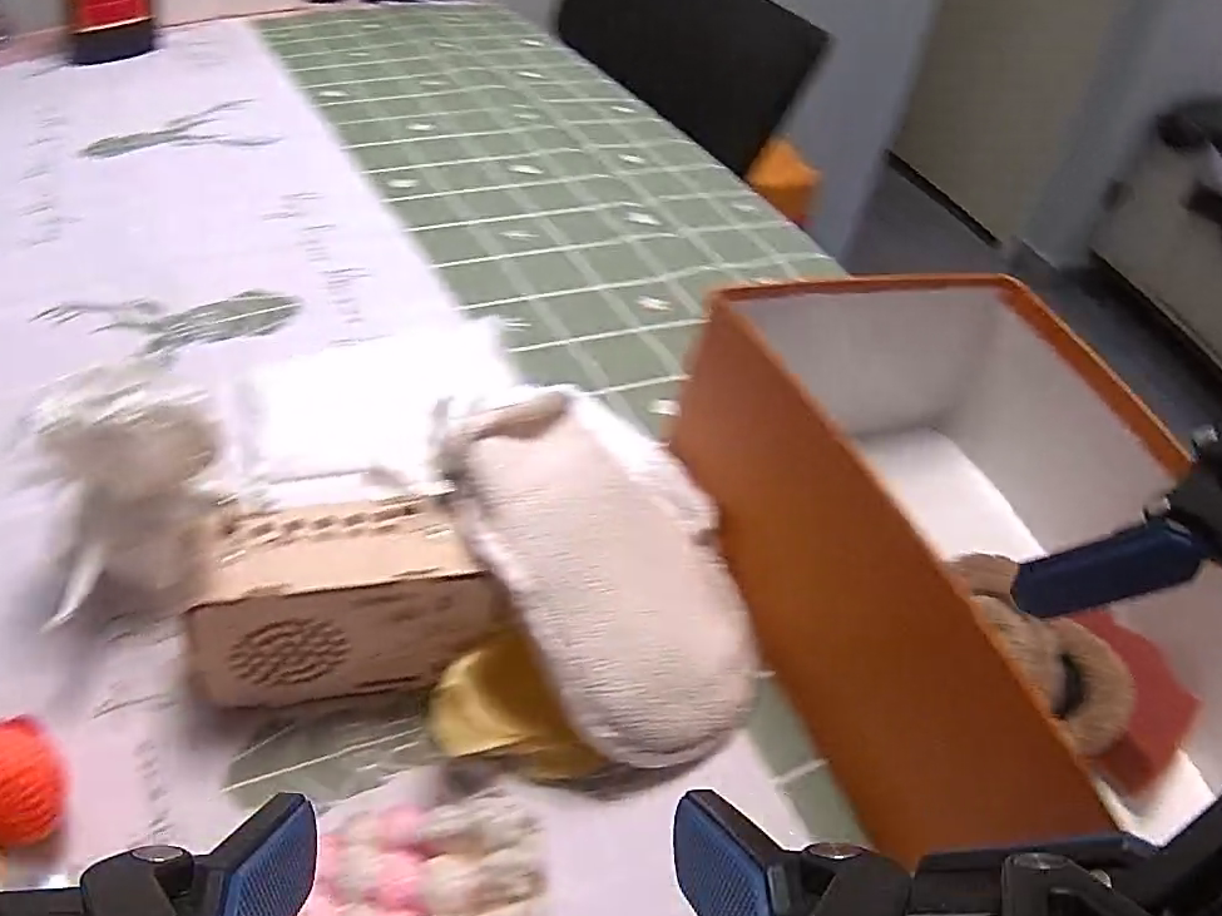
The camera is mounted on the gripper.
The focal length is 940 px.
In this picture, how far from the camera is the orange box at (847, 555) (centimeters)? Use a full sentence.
Looking through the camera, the orange box at (847, 555) is about 33.8 cm away.
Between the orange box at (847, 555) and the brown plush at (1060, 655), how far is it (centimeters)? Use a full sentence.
The segment joining the brown plush at (1060, 655) and the orange box at (847, 555) has a length of 11.9 cm.
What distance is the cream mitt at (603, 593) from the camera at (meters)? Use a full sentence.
From the lens, the cream mitt at (603, 593) is about 0.332 m away.
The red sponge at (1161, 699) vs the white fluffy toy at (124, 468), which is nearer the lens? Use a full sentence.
The red sponge at (1161, 699) and the white fluffy toy at (124, 468) differ in depth, and the closer of them is the white fluffy toy.
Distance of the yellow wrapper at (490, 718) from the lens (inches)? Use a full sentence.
Relative to the camera, the yellow wrapper at (490, 718) sits at a depth of 13.2 in.
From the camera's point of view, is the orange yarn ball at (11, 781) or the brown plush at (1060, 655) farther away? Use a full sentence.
In terms of distance to the camera, between the brown plush at (1060, 655) and the orange yarn ball at (11, 781) the larger belongs to the brown plush.
